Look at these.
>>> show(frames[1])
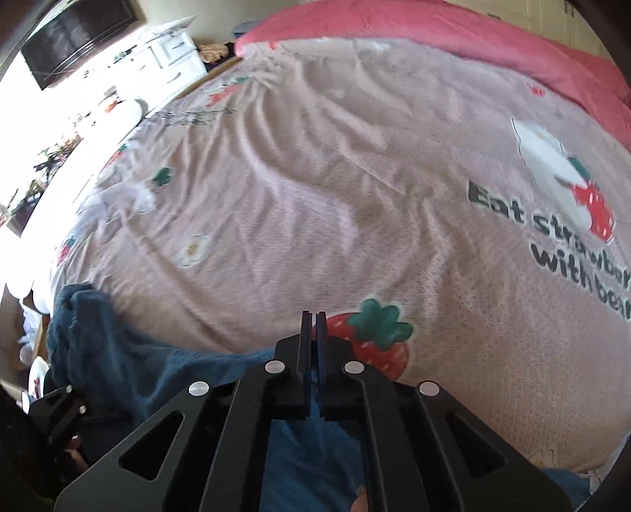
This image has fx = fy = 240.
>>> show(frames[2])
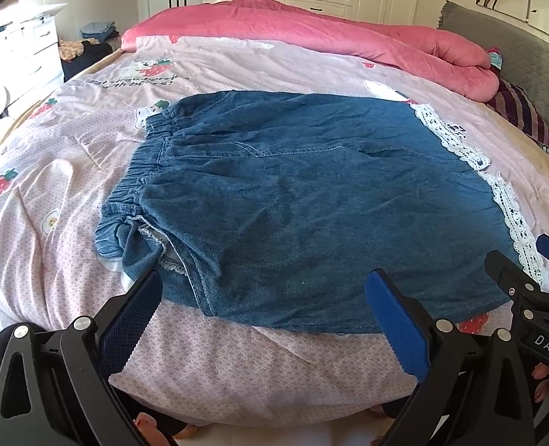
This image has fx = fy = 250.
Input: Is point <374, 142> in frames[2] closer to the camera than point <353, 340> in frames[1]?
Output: No.
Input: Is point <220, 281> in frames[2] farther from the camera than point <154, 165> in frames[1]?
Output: No.
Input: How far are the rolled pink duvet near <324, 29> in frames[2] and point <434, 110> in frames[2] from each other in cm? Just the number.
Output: 44.5
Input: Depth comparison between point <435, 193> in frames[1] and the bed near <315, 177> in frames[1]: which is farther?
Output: bed near <315, 177> in frames[1]
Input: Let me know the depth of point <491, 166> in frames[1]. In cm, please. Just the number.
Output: 15.3
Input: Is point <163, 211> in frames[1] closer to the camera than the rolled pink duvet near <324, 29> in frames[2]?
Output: Yes.
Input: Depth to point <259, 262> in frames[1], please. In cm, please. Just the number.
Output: 16.9
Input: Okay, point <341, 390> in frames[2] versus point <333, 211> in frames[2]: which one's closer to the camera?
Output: point <341, 390> in frames[2]
